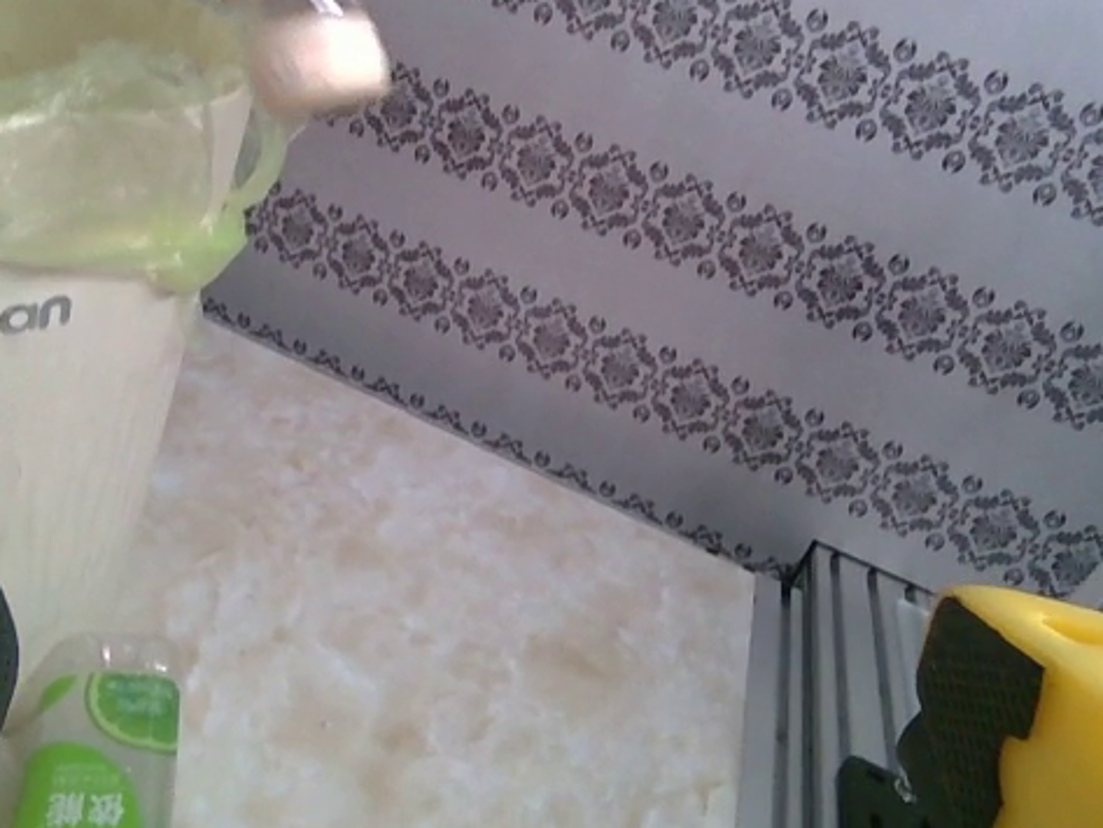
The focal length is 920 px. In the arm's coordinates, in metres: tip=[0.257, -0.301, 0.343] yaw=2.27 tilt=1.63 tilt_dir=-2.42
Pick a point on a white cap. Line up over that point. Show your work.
White cap: at (311, 61)
Where the gripper would land: below the picture
Gap right in the picture ~ -0.044 m
Gap up in the picture ~ 0.135 m
Picture right, in the arm's axes = (cos(yaw), sin(yaw)) = (cos(2.27), sin(2.27)) = (-0.644, 0.765)
Picture up, in the arm's axes = (-sin(yaw), cos(yaw)) = (-0.765, -0.644)
Move = gap right * picture right + gap up * picture up = -0.044 * (-0.644, 0.765) + 0.135 * (-0.765, -0.644) = (-0.075, -0.121) m
Target = tip + move = (0.257, -0.301) + (-0.075, -0.121) = (0.182, -0.422) m
Length of the move = sqrt((-0.075)**2 + (-0.121)**2) = 0.142 m
Lined up already (within 0.02 m)? 0.142 >= 0.02, so no
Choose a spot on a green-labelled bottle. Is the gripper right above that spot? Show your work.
Green-labelled bottle: at (101, 749)
Where the gripper would land: below the picture
Gap right in the picture ~ -0.071 m
Gap up in the picture ~ 0.181 m
Picture right, in the arm's axes = (cos(yaw), sin(yaw)) = (cos(2.27), sin(2.27)) = (-0.644, 0.765)
Picture up, in the arm's axes = (-sin(yaw), cos(yaw)) = (-0.765, -0.644)
Move = gap right * picture right + gap up * picture up = -0.071 * (-0.644, 0.765) + 0.181 * (-0.765, -0.644) = (-0.093, -0.171) m
Target = tip + move = (0.257, -0.301) + (-0.093, -0.171) = (0.164, -0.472) m
Length of the move = sqrt((-0.093)**2 + (-0.171)**2) = 0.195 m
Lined up (within 0.02 m)? 0.195 >= 0.02, so no
